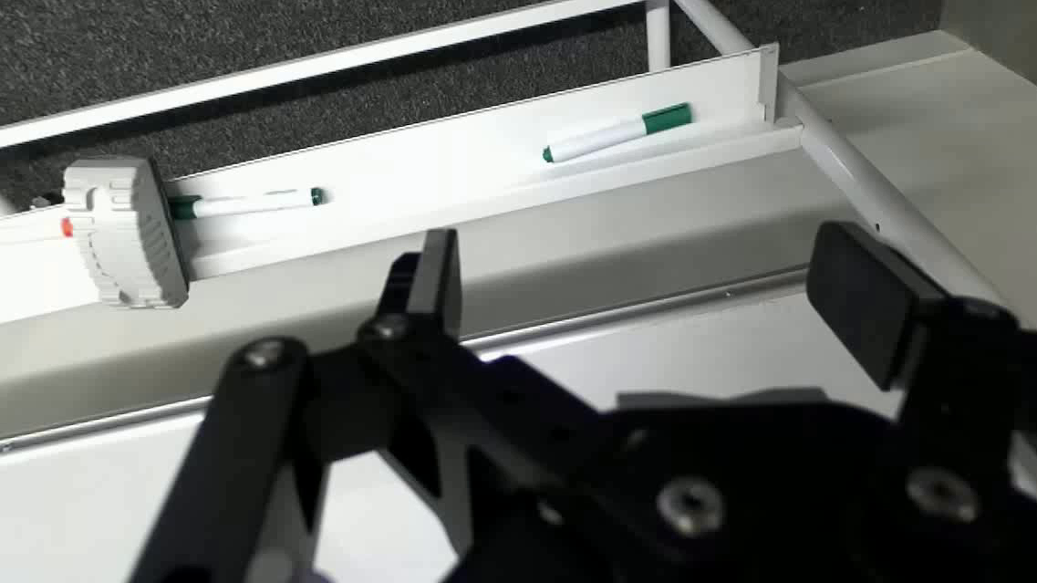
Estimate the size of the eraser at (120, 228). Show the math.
Real span ≈ 14.8 cm
Opposite edges: (103, 157), (141, 308)
Span in the image = √((141 - 103)² + (308 - 157)²) = 156 px
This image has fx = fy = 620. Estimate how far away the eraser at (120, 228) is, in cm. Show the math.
Distance = focal length × real span / span in the image = 620 × 14.8 / 156 = 58.8 cm
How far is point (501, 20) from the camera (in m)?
1.012
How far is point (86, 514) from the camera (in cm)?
64.3
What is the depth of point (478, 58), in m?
1.198
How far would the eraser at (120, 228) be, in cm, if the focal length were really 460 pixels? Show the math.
Distance = focal length × real span / span in the image = 460 × 14.8 / 156 = 43.6 cm
